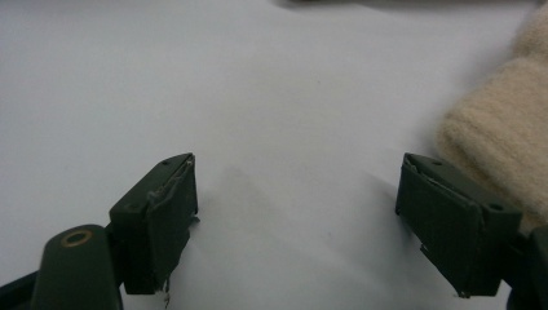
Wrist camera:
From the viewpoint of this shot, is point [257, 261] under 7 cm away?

no

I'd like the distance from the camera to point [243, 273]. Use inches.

About 3.9 in from the camera.

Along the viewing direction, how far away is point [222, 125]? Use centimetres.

Close to 12.8 cm.

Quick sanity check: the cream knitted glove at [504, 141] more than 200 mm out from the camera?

no

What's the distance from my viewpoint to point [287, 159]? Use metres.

Close to 0.121 m.

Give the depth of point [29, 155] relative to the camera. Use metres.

It's 0.121 m away.

